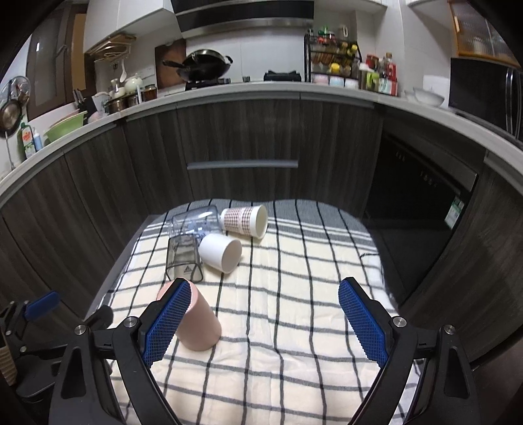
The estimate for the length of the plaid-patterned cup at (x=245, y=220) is 10.8cm.
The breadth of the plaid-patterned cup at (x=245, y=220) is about 6.0cm.
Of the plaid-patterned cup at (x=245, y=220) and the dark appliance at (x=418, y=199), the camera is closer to the plaid-patterned cup.
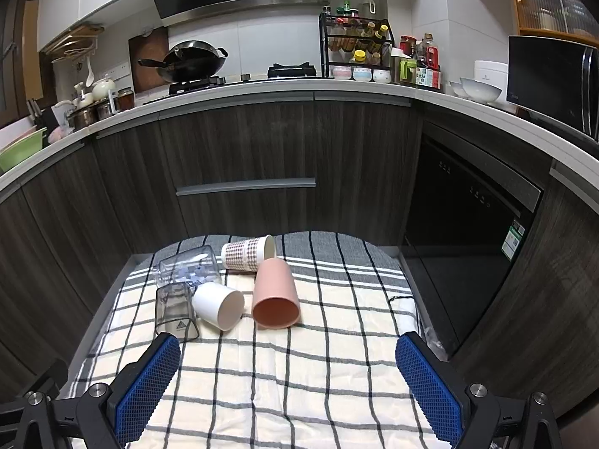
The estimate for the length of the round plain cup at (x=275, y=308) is 12.1cm.
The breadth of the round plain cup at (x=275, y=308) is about 6.6cm.
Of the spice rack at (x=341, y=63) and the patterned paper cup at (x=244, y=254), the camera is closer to the patterned paper cup.
